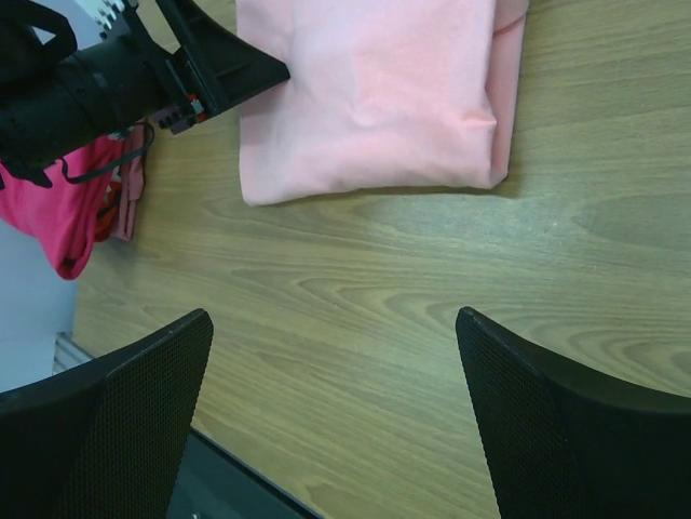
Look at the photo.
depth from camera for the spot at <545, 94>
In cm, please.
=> 25.0cm
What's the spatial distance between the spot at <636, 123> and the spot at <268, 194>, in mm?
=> 268mm
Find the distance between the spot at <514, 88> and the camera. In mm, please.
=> 259mm
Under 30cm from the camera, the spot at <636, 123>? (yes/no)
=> yes
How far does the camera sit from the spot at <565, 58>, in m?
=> 0.244m
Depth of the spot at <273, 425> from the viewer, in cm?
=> 38.6cm
